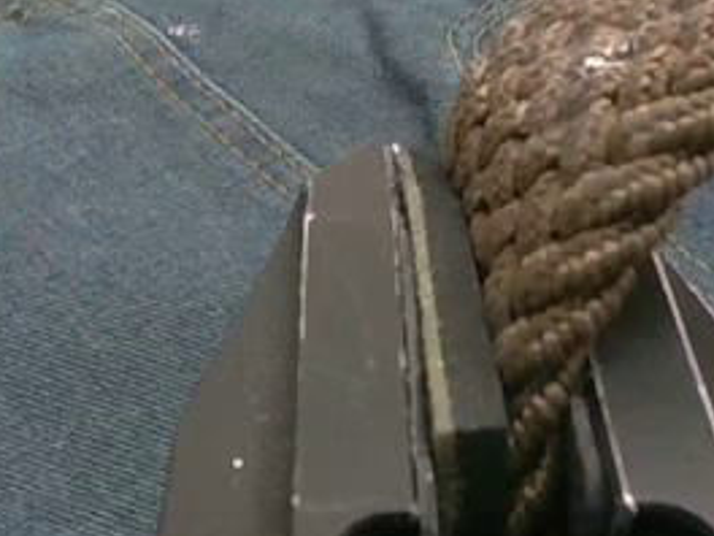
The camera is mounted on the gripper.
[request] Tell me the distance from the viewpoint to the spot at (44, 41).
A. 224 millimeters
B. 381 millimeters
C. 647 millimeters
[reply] A
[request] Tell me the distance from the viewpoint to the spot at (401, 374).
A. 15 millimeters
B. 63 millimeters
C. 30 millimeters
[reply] B
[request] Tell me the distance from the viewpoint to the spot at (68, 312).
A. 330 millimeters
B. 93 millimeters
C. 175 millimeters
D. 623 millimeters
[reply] C
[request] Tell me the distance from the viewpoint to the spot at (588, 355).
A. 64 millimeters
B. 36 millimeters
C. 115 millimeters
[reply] A
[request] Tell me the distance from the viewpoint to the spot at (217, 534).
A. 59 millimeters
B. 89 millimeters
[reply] A
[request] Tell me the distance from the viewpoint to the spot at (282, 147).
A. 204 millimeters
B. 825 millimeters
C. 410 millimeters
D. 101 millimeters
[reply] A
